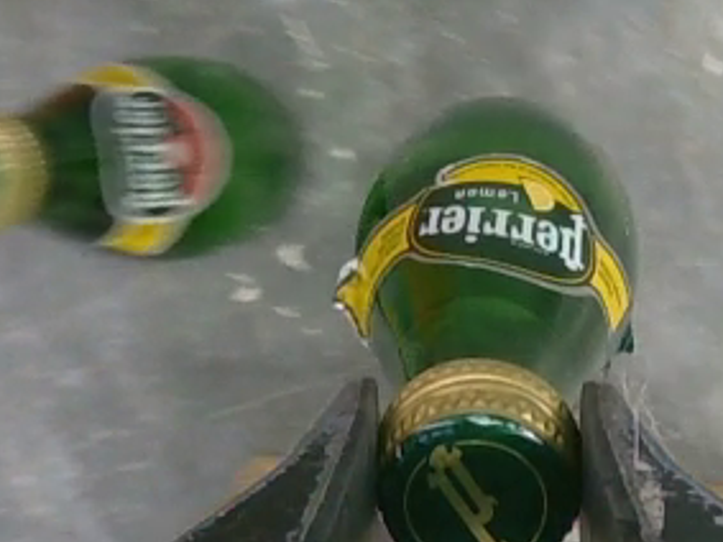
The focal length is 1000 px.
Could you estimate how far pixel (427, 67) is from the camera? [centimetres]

38.1cm

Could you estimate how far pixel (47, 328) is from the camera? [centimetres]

43.3cm

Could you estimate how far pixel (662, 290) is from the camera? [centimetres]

37.2cm

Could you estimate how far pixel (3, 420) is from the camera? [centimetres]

44.4cm

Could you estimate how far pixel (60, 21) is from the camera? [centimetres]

41.3cm

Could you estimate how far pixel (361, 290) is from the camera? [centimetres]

19.2cm

